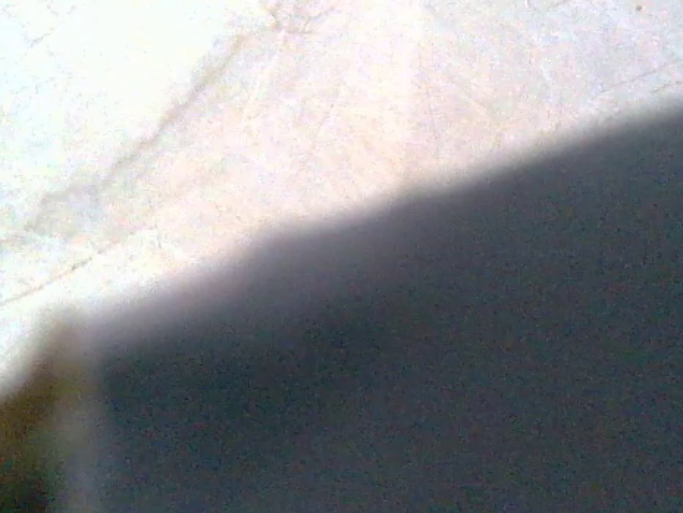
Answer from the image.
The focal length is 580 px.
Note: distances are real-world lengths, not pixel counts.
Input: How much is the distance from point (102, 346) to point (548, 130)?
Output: 4.7 in
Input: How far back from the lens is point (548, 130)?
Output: 5.5 in
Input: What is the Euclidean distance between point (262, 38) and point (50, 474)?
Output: 4.5 in
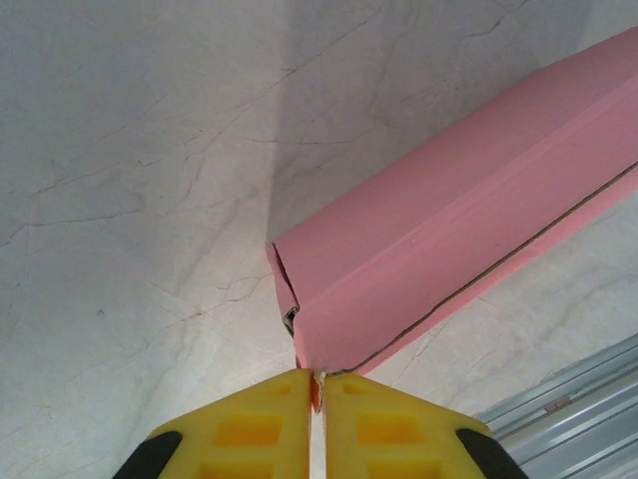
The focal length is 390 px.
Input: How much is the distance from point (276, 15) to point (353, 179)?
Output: 3.9 in
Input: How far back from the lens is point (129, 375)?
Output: 8.9 in
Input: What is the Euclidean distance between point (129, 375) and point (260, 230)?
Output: 4.5 in
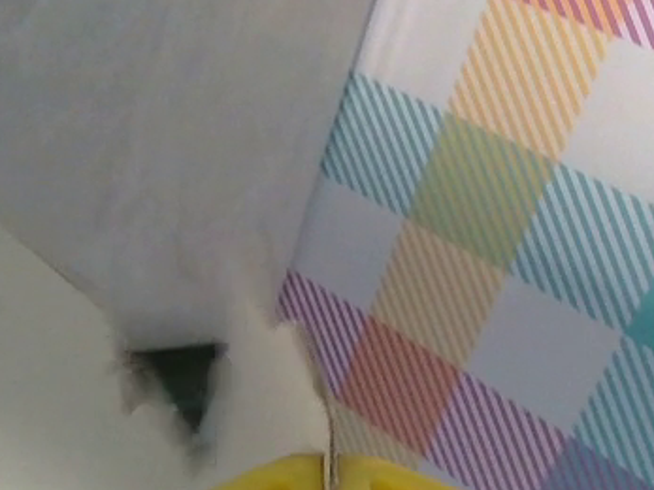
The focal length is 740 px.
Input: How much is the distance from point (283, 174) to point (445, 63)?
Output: 5.5 in
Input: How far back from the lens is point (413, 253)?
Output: 22.2 in
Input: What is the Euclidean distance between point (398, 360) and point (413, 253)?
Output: 3.6 in
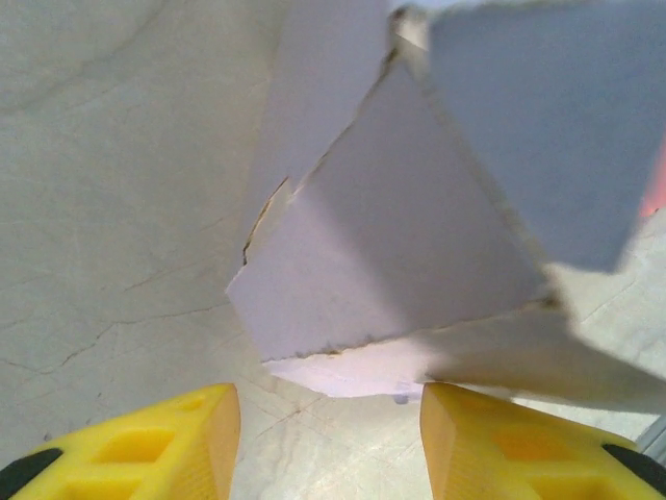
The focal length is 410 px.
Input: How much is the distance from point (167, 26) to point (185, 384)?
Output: 7.8 in
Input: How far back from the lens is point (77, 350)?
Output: 7.5 in
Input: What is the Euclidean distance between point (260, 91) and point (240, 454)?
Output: 8.0 in
